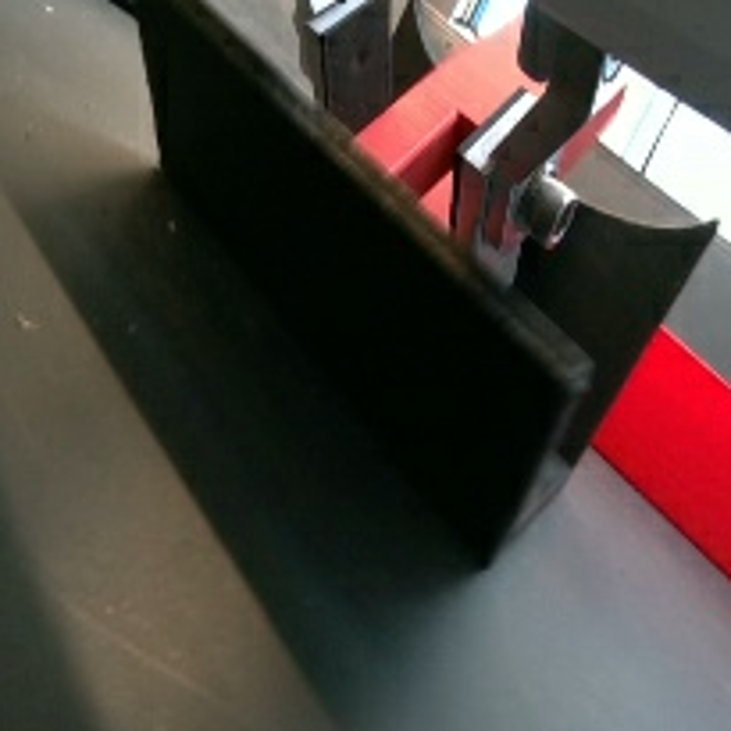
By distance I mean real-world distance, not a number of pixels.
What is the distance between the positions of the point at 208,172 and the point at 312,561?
81mm

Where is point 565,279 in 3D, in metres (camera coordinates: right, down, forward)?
(0.062, -0.020, 0.170)

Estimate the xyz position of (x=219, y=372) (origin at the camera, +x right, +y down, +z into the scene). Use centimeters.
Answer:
(-2.6, 0.1, 10.0)

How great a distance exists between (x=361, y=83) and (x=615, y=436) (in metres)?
0.17

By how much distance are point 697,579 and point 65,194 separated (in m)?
0.22

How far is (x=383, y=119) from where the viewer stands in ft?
0.47

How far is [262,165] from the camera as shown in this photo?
0.11 m

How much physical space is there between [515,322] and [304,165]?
1.78 inches

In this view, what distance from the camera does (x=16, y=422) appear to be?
0.07m

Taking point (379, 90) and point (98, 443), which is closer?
point (98, 443)

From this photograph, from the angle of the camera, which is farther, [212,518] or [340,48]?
[340,48]

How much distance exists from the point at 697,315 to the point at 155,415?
1.860 feet

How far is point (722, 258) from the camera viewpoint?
52.4 centimetres

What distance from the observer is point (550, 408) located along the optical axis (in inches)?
3.12

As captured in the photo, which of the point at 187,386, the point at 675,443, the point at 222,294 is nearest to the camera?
the point at 187,386

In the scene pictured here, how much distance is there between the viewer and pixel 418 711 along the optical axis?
72 millimetres

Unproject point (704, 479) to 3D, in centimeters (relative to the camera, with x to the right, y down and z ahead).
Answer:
(14.5, 3.7, 23.4)

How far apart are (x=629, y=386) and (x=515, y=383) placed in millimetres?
184

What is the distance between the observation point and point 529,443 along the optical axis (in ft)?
0.28

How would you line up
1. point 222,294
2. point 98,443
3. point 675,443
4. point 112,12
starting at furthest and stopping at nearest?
point 112,12 > point 675,443 > point 222,294 > point 98,443

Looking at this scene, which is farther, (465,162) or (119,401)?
(465,162)

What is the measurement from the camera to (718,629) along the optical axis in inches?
6.83

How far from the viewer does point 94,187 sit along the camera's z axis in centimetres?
12.2
